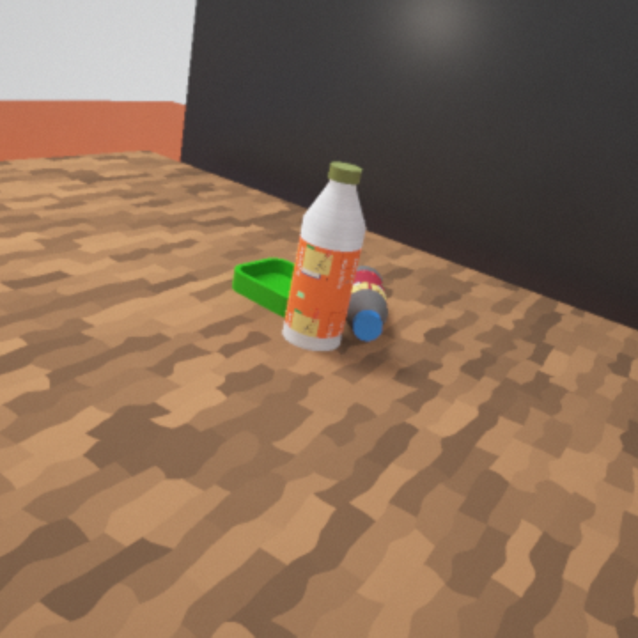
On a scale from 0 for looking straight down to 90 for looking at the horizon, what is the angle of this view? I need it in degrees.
about 66 deg

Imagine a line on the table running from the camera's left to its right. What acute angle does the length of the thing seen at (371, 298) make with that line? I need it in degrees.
about 89 deg

